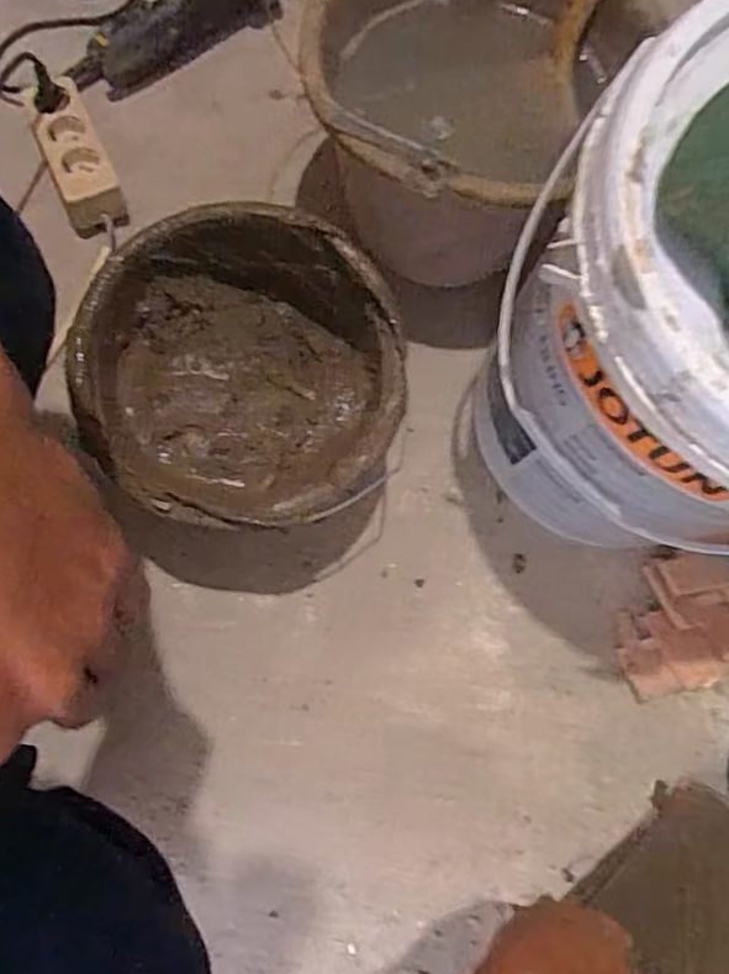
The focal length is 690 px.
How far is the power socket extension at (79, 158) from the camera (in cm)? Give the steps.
Endpoints: (52, 85), (115, 230)
True size ≈ 16.1 cm
Size in the image = √((115 − 52)² + (230 − 85)²) = 158 px
Distance from the camera = focal length × true size ÷ size in the image = 690 × 16.1 ÷ 158 = 70.3 cm
